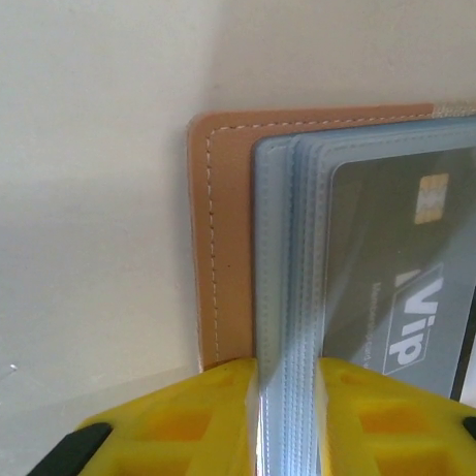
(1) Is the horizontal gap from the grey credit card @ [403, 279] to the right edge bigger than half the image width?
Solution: No
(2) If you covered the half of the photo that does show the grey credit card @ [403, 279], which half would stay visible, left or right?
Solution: Left
